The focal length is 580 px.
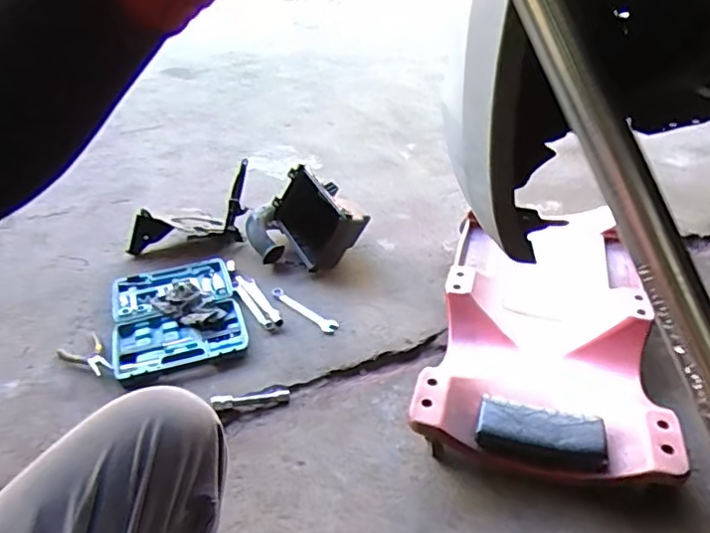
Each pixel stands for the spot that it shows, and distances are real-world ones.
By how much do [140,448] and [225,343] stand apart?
755mm

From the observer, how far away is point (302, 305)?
139.6 cm

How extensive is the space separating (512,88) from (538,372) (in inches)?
31.33

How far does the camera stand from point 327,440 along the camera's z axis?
1049 mm

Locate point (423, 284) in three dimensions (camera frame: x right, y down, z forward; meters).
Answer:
(0.169, 0.046, 1.429)

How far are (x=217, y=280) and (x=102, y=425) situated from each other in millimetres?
993

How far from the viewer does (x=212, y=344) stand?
1.246 metres

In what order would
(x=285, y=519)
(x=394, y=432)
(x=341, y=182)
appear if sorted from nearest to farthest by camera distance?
(x=285, y=519) → (x=394, y=432) → (x=341, y=182)

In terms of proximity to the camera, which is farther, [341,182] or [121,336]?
[341,182]

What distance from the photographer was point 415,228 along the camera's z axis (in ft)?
5.506

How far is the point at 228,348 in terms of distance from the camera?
4.062 feet

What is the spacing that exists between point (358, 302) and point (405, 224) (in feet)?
1.390

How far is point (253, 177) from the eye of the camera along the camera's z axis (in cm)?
210.9

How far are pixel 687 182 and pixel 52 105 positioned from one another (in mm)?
1908

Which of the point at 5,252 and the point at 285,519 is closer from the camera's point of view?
the point at 285,519

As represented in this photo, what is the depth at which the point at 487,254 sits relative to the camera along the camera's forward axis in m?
1.451

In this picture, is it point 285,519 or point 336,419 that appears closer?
point 285,519

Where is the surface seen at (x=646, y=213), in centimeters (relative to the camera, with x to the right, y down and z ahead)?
(9.1, -1.7, 17.9)

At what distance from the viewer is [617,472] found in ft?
2.845

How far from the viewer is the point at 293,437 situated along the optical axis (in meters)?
1.055

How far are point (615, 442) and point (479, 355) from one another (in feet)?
0.972

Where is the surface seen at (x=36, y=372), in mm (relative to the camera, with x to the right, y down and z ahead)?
(-667, 222, 1208)

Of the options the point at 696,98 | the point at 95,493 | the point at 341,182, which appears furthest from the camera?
the point at 341,182
